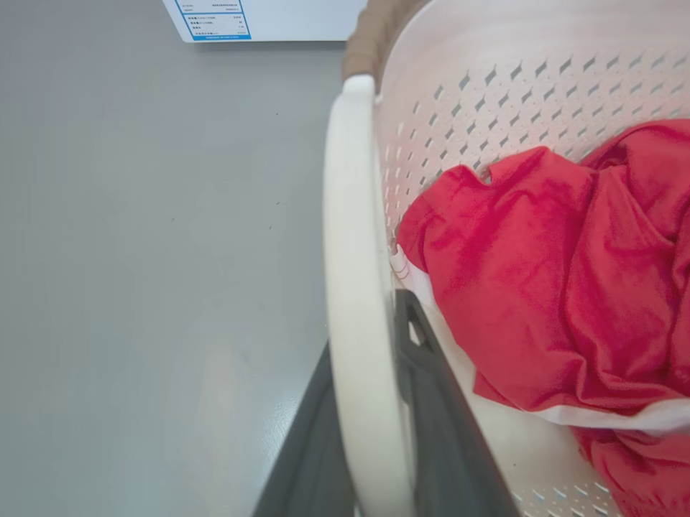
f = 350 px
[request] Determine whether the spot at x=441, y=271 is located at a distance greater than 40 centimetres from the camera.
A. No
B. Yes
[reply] A.
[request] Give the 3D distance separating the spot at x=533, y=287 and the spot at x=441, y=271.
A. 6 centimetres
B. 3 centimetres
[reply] A.
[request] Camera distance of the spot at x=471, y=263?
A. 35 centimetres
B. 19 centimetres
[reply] B.
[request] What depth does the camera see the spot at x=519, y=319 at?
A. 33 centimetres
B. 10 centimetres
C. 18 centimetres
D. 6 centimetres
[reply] C.
